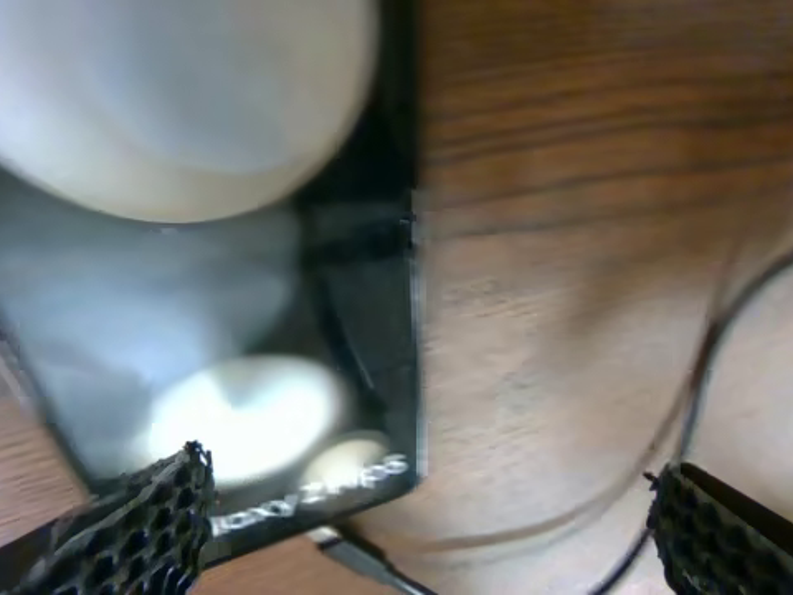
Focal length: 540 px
forward gap from the gripper tips along the gripper's pointing direction to the phone at pixel <362, 333> ... 3 cm.
the phone at pixel <362, 333> left/right of gripper ... Left.
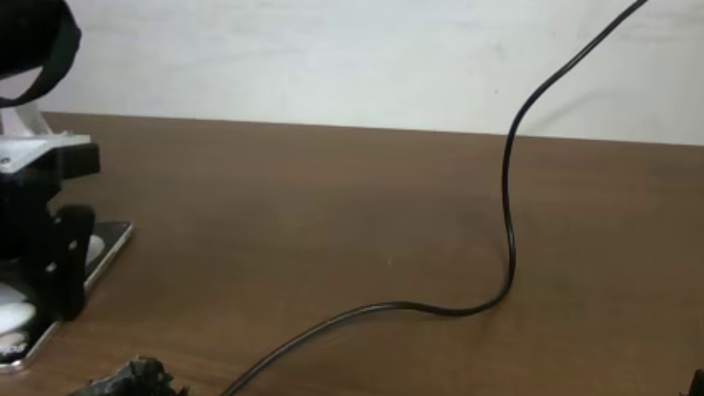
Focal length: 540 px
forward gap from the gripper tips along the gripper's pointing direction to the phone at pixel <4, 318> ... 23 cm.
the phone at pixel <4, 318> left/right of gripper ... Left.
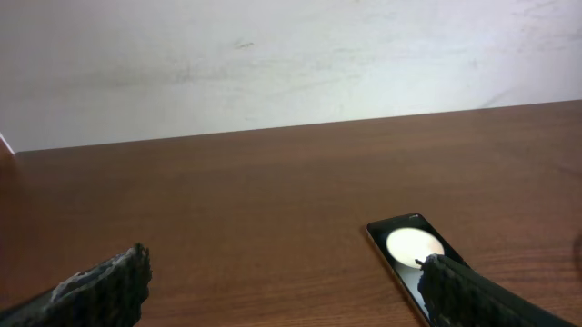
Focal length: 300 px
forward gap from the gripper tips along the gripper's pointing direction to the phone at pixel <405, 247> ... 17 cm.
the phone at pixel <405, 247> left/right of gripper ... Right.
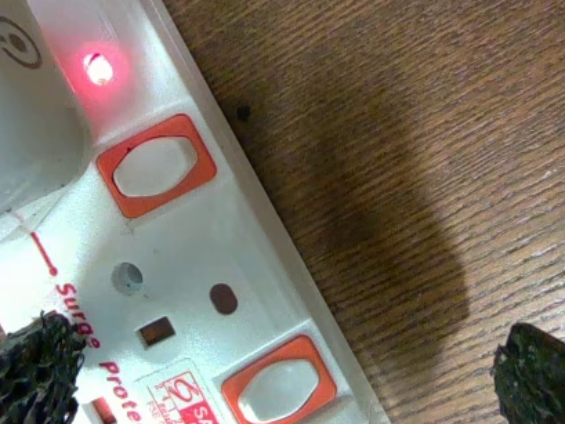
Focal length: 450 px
forward gap from the gripper tips along the gripper's pointing direction to the lit red light at pixel <100, 66> ... 2 cm.
the strip at pixel <173, 304> left/right of gripper ... Left.
